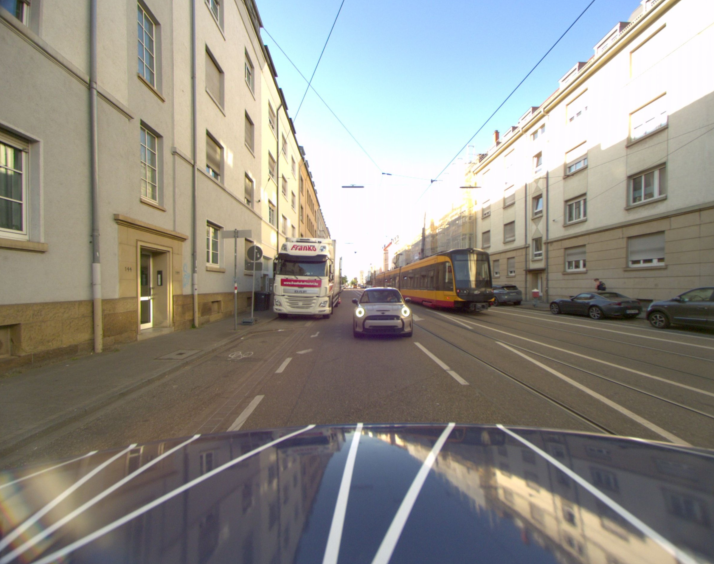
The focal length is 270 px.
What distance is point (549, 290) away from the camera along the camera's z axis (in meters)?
19.7

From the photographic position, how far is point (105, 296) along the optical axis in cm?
594

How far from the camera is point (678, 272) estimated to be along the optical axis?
11951 mm

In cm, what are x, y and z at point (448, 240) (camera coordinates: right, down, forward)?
(1182, -530, 3490)

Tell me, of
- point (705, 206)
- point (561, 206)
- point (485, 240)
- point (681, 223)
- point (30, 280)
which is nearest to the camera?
point (30, 280)

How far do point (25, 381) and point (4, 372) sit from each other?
0.32 meters

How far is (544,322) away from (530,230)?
43.9 feet

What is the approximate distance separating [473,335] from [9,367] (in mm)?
10083

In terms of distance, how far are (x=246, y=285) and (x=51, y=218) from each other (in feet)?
30.3

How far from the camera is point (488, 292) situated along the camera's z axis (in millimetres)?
12382

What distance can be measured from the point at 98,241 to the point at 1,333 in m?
2.35

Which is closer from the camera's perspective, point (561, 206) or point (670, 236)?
point (670, 236)

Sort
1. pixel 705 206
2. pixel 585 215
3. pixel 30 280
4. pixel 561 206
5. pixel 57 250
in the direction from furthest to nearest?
pixel 561 206, pixel 585 215, pixel 705 206, pixel 57 250, pixel 30 280

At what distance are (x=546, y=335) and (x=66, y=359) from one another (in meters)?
12.0

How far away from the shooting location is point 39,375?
4633 millimetres

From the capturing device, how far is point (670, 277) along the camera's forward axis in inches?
482

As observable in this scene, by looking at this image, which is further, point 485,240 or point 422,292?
point 485,240

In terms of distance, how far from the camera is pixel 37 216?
4704 millimetres

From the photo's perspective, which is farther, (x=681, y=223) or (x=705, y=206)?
(x=681, y=223)

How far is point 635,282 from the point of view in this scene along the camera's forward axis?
1376 cm

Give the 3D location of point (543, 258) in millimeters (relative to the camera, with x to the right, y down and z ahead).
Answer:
(14144, -1747, 20343)

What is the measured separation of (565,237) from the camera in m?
18.2

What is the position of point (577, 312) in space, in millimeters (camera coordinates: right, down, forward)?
(10603, 1500, 12849)
